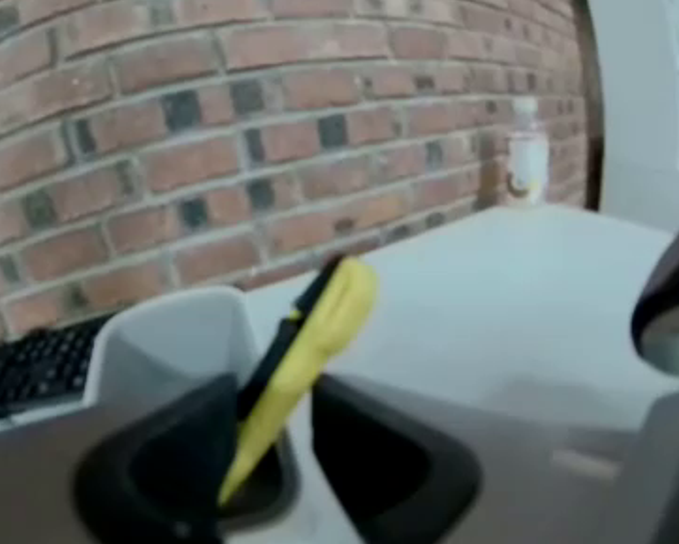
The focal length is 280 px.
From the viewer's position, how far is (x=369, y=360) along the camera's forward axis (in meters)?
0.228

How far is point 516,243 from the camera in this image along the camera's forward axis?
0.370 m

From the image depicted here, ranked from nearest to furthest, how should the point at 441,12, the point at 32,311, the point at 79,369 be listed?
the point at 79,369 < the point at 32,311 < the point at 441,12

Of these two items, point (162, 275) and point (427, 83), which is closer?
point (162, 275)

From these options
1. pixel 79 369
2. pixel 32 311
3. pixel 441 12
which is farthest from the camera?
pixel 441 12

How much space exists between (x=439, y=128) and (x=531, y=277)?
263 mm

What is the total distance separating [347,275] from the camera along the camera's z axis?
0.098 m

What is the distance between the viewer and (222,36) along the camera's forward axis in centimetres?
22.9

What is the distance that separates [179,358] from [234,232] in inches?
7.46

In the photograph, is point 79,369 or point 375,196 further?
point 375,196

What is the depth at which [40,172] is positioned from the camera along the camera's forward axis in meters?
0.181

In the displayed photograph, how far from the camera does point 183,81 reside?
228mm

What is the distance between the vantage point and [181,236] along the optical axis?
0.287 metres

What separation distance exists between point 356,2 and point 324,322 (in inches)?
16.39

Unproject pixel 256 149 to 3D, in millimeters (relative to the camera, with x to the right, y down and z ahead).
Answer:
(-92, -141, 296)

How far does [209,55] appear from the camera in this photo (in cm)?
23.1

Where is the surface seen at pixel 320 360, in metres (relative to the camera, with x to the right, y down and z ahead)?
(-0.006, 0.031, 0.100)

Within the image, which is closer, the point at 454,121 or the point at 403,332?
the point at 403,332

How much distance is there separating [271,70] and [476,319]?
1.101 ft

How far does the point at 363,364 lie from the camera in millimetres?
224

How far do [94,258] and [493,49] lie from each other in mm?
733

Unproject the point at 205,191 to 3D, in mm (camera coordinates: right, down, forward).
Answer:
(-148, -90, 283)

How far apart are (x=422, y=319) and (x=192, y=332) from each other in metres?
0.197
